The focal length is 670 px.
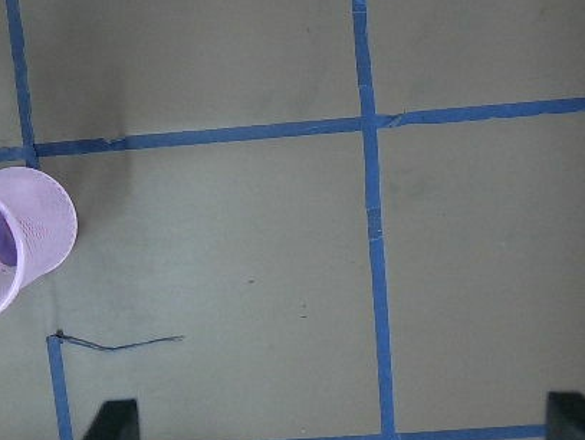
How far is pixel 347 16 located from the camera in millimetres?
458

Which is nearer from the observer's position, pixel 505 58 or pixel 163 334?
pixel 505 58

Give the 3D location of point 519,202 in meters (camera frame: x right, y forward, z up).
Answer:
(0.162, 0.480, 0.013)

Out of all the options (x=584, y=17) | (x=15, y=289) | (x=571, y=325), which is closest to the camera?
(x=15, y=289)

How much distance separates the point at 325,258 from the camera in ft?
1.616

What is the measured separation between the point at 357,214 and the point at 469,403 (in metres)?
0.166

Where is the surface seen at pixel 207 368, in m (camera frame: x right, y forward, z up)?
(-0.064, 0.513, -0.112)

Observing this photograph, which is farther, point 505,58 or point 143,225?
point 143,225

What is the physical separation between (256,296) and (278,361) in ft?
0.171

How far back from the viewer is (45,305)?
0.507 metres

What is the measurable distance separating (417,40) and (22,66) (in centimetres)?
28.2

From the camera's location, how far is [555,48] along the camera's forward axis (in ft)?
1.501

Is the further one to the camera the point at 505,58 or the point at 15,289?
the point at 505,58

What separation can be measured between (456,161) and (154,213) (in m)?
0.221

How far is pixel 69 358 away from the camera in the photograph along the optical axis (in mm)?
515

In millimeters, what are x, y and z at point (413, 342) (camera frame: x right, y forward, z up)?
(89, 503, -90)

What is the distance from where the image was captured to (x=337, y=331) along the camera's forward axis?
50.3cm

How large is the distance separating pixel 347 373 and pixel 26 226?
0.827 ft

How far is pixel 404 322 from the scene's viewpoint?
500 millimetres

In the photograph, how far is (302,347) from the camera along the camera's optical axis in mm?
507

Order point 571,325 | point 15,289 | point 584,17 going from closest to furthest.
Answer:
point 15,289 → point 584,17 → point 571,325

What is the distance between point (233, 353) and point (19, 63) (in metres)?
0.263

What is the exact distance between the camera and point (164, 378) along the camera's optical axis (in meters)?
0.515
